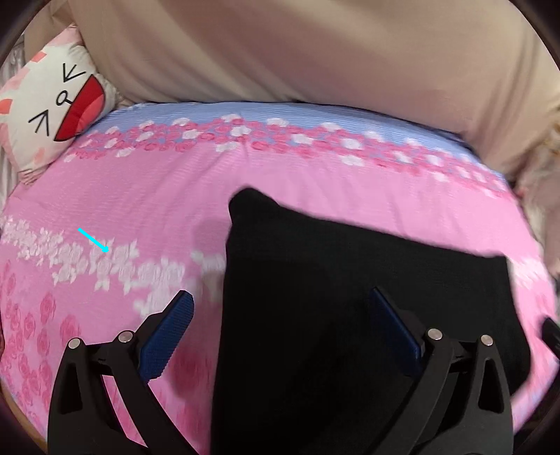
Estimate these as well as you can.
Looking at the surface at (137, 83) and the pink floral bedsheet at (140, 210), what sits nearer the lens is the pink floral bedsheet at (140, 210).
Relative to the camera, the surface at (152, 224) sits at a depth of 21.0 centimetres.
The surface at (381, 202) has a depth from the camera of 26.1 centimetres.
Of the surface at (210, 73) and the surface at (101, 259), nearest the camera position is the surface at (101, 259).
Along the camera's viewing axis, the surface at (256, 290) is 16.4 centimetres out.
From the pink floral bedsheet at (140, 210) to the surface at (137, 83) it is 40.3 centimetres.
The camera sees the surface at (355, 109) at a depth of 41.8 centimetres.
